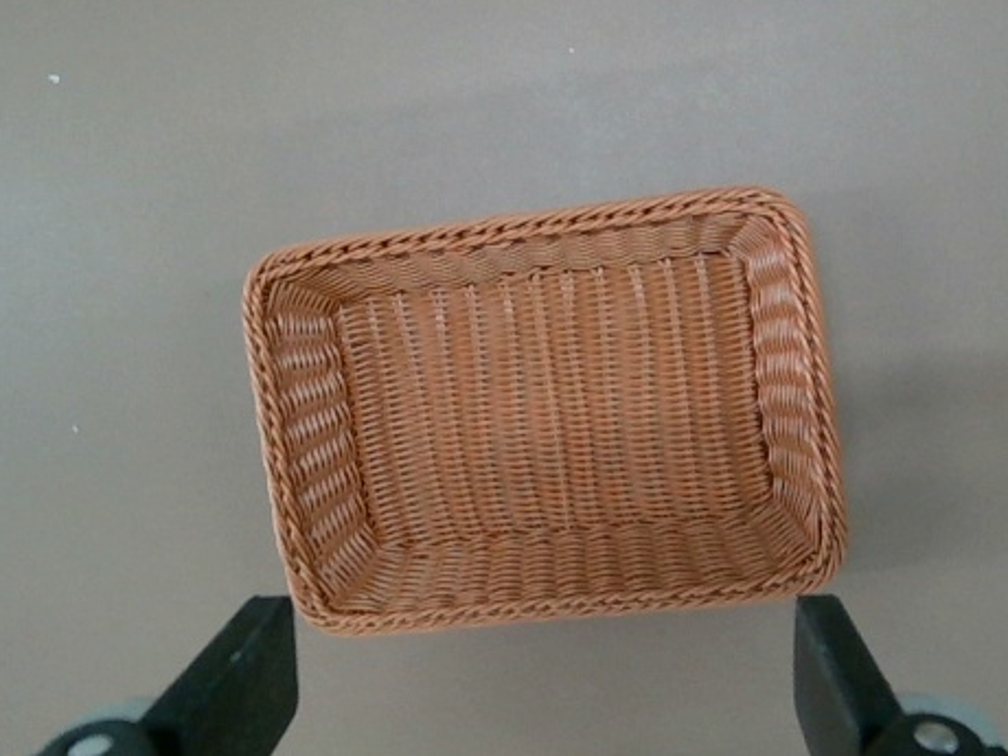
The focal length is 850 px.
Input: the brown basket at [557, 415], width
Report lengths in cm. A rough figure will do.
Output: 24
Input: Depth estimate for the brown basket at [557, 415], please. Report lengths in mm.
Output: 553
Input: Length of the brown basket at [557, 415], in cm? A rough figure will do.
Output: 33
